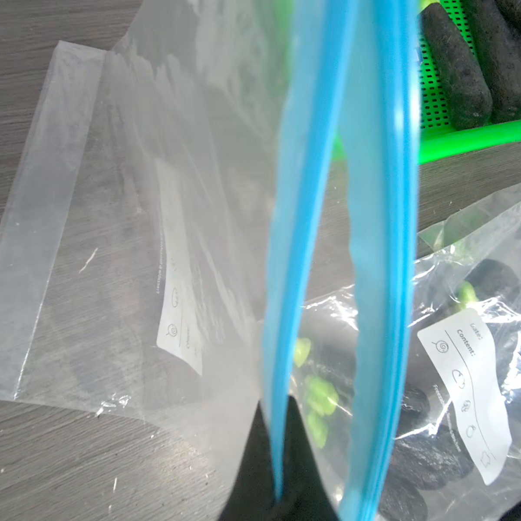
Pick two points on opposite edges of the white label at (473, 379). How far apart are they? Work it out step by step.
True span: about 12.8 cm
Edge pixels: (447, 318), (506, 457)
Apparent span = sqrt((506 - 447)^2 + (457 - 318)^2) = 151 px
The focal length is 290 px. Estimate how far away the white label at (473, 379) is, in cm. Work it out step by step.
Distance = focal length * true span / apparent span = 290 * 12.8 / 151 = 24.6 cm
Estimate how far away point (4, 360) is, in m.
0.22
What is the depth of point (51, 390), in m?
0.22
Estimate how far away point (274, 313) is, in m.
0.07
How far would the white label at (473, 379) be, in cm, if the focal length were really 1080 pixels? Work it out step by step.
Distance = focal length * true span / apparent span = 1080 * 12.8 / 151 = 91.5 cm
